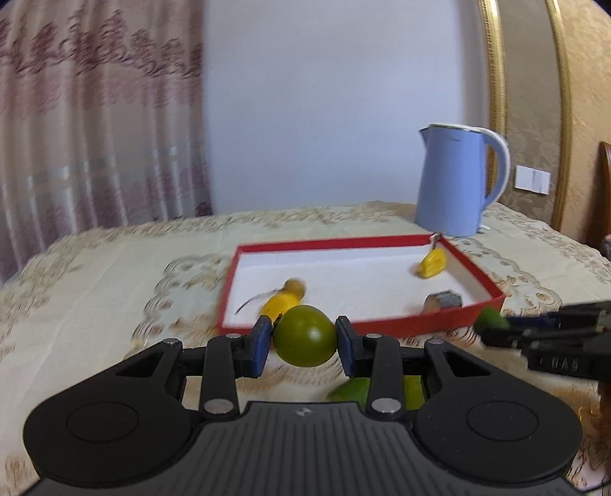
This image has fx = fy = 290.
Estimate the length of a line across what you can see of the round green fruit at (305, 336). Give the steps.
Real span ~ 3.0 cm
Edges: (283, 359), (326, 316)
Span in the image = sqrt((326 - 283)**2 + (359 - 316)**2) = 61 px
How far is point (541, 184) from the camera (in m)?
0.803
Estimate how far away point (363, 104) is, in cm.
105.3
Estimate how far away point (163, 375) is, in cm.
7.0
